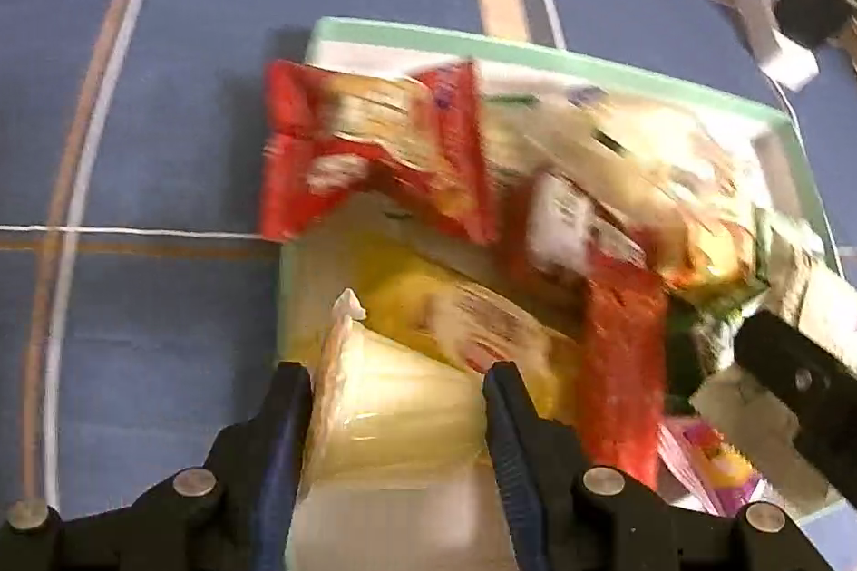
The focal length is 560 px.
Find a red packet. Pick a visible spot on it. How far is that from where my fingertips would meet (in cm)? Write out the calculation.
Where the fingertips would meet: at (390, 380), depth ≈ 13.1 cm
Red packet: at (345, 134), depth ≈ 17.6 cm
Ahead = object depth - fingertip depth = 17.6 - 13.1 = 4.5 cm
Right of the fingertips ≈ -1.4 cm
Down from the fingertips ≈ -6.7 cm
Straight-line distance = sqrt(ahead^2 + right^2 + down^2) = sqrt(4.5^2 + (-1.4)^2 + (-6.7)^2) = 8.2 cm
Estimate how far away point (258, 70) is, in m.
0.253
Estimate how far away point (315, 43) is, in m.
0.226
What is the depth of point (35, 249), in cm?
19.8
